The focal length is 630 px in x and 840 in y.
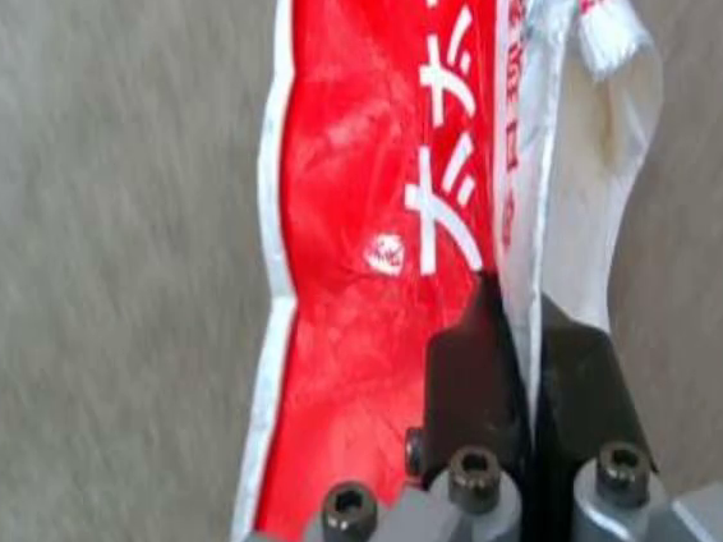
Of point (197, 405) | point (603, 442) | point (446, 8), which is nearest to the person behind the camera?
point (603, 442)

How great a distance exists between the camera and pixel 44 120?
0.730 feet

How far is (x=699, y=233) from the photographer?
0.16 meters

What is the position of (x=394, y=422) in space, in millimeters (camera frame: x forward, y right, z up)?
(150, 8, -28)

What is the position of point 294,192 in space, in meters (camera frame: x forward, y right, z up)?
(0.171, -0.017, 0.016)

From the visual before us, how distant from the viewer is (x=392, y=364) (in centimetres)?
15.5

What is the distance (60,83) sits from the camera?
0.22 metres

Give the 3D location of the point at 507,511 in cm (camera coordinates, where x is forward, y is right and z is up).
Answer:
(8.6, 2.1, -2.6)

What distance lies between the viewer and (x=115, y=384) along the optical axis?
19.8 cm

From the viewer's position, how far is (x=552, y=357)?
10.9cm

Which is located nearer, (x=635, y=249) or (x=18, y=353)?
(x=635, y=249)

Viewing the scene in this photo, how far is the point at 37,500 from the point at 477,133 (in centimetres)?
15.4

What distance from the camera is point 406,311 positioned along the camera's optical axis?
15.5 centimetres

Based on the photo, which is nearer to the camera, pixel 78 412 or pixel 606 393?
pixel 606 393

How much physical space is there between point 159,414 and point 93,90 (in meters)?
0.09

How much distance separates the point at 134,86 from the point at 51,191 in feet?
0.12

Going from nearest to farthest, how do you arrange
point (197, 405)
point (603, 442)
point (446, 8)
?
point (603, 442), point (446, 8), point (197, 405)

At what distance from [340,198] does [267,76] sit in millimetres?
56

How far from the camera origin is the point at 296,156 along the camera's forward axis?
0.17 m

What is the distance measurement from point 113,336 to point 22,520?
0.159 ft

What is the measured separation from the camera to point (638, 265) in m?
0.17

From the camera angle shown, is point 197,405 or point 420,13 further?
point 197,405
